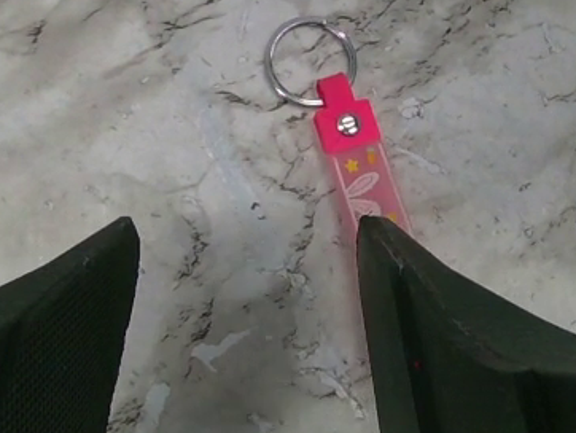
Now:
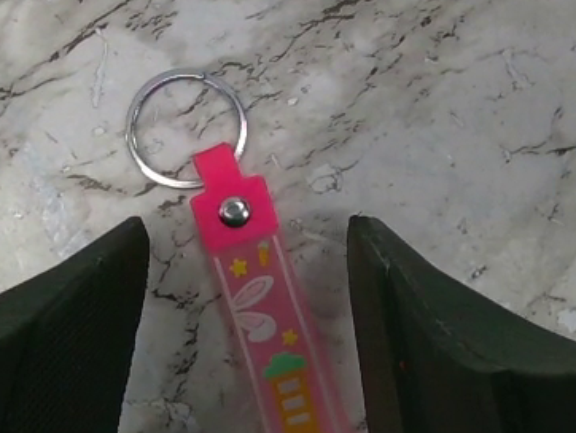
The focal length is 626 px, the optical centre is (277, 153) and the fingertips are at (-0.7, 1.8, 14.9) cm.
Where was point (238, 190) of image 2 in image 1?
[351, 108]
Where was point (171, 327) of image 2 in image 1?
[293, 213]
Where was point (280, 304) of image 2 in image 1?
[384, 194]
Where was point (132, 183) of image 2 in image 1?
[267, 101]
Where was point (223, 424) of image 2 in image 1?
[331, 292]
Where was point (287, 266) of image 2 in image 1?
[389, 166]
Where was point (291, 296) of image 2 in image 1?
[393, 188]
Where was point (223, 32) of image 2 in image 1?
out of view
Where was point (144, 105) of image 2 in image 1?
[277, 43]
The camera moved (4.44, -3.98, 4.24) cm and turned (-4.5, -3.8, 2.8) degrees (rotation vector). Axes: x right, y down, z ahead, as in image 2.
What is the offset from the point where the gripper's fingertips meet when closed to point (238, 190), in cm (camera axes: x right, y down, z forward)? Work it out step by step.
In image 1: (351, 108)
Lens distortion: small
Without the rotation = (351, 108) rotated by (4.5, 3.8, -2.8) degrees = (391, 53)
Shift in x = 391 - 238 = 153 px
Pixels from centre = 391 - 277 = 114 px
Depth = (focal length * move right - pixels from centre * move ahead) / shift = (626 * 4.44 - 114 * 4.24) / 153 = (2779.44 - 483.36) / 153 = 2296.08 / 153 = 15.0 cm
Right of the camera = (x - centre x) * depth / focal length = (238 - 277) * 15.0 / 626 = -0.9 cm
Down from the camera = (y - centre y) * depth / focal length = (190 - 153) * 15.0 / 626 = 0.9 cm
Offset = (right, down, depth) - fingertips = (-0.9, 0.9, 15.0) - (-0.7, 1.8, 14.9) = (-0.2, -0.9, 0.1) cm
Would the fingertips close on that exact spot? maybe
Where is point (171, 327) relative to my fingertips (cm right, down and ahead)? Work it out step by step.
In image 1: (293, 213)
Lens distortion: small
Without the rotation = (293, 213) rotated by (4.5, 3.8, -2.8) degrees = (336, 162)
Shift in x = 336 - 171 = 165 px
Pixels from centre = 336 - 277 = 59 px
Depth = (focal length * move right - pixels from centre * move ahead) / shift = (626 * 4.44 - 59 * 4.24) / 165 = (2779.44 - 250.16) / 165 = 2529.28 / 165 = 15.3 cm
Right of the camera = (x - centre x) * depth / focal length = (171 - 277) * 15.3 / 626 = -2.6 cm
Down from the camera = (y - centre y) * depth / focal length = (327 - 153) * 15.3 / 626 = 4.3 cm
Offset = (right, down, depth) - fingertips = (-2.6, 4.3, 15.3) - (-0.7, 1.8, 14.9) = (-1.9, 2.5, 0.4) cm
Would the fingertips close on that exact spot? no
